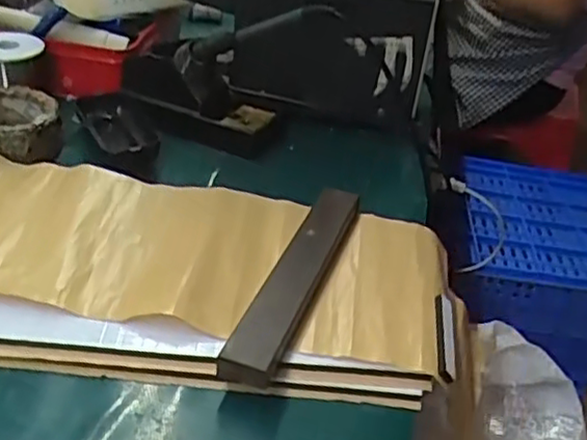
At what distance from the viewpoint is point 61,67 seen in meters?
0.658

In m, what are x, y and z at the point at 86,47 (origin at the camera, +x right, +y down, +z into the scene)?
(-0.197, -0.165, 0.653)

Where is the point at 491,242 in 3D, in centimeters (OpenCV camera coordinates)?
(33.0, 3.7, 115.6)

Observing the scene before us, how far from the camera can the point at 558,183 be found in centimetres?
132.8

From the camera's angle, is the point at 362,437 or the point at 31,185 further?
the point at 31,185

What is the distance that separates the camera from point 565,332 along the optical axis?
1102 mm

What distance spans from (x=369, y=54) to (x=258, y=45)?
0.103 m

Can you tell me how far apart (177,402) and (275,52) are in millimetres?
341

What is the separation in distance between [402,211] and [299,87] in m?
0.152

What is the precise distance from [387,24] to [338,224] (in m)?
0.221

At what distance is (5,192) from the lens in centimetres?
50.6

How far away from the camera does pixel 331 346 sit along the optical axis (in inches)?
16.34

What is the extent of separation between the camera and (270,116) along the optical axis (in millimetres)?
638

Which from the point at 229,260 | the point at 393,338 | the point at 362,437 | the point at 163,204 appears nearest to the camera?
the point at 362,437

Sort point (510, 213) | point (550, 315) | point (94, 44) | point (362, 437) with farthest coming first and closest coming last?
point (510, 213) → point (550, 315) → point (94, 44) → point (362, 437)

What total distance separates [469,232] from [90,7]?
0.693 metres

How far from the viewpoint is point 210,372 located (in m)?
0.399

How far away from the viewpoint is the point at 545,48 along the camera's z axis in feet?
4.473

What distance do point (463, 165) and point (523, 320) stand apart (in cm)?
35.7

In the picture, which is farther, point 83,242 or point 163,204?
point 163,204

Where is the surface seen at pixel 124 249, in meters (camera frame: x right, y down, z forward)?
(-0.116, 0.020, 0.470)

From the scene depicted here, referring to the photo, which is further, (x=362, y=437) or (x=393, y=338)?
(x=393, y=338)

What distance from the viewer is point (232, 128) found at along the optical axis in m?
0.618
